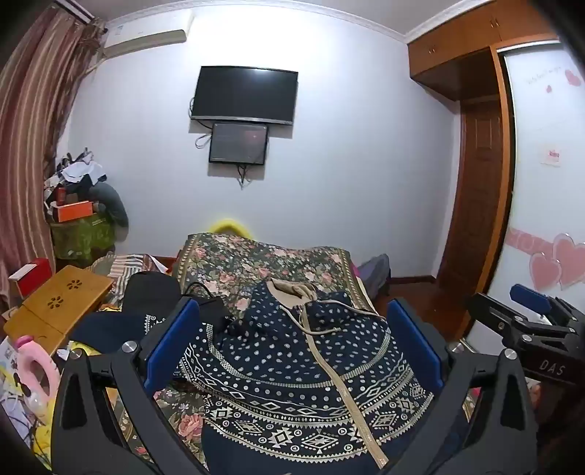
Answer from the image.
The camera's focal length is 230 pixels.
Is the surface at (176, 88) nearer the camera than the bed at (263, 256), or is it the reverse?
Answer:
the bed at (263, 256)
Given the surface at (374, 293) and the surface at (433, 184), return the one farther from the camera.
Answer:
the surface at (433, 184)
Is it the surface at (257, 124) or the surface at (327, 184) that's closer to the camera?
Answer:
the surface at (257, 124)
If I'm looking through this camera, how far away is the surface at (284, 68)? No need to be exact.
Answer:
approximately 1.4 metres
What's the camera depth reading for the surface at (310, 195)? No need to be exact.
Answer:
approximately 1.7 metres
